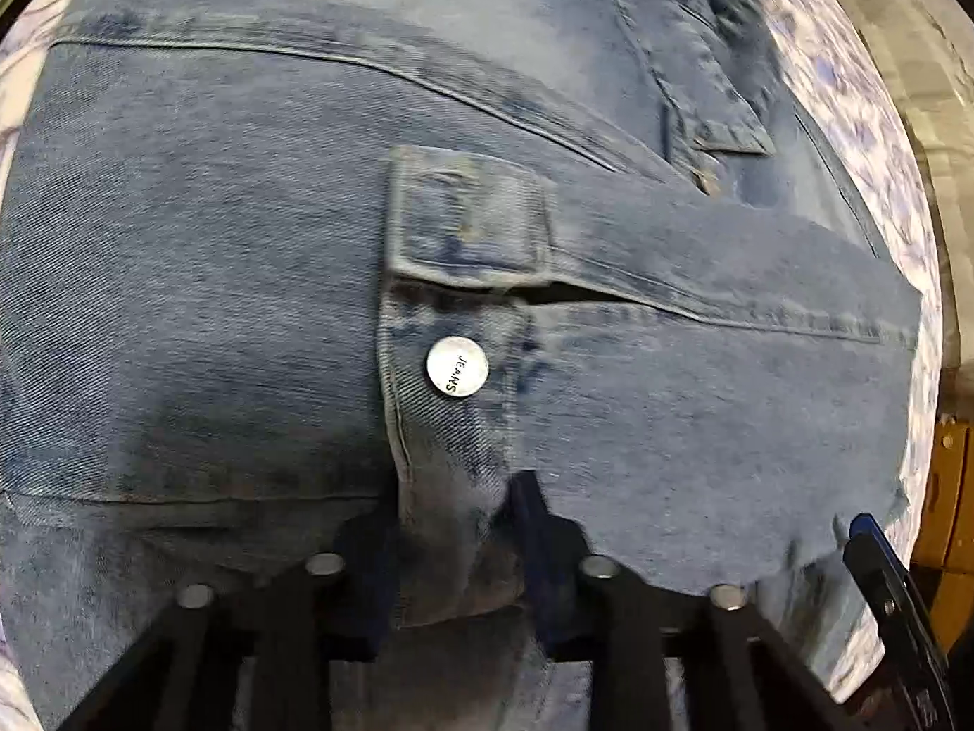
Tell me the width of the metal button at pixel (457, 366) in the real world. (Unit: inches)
Approx. 0.6 inches.

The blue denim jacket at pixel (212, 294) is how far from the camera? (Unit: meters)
Approx. 0.088 meters.

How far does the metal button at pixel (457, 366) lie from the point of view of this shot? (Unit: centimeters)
Approx. 9.9 centimeters.

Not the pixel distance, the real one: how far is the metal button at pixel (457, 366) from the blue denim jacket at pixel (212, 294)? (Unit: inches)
Approx. 2.4 inches.

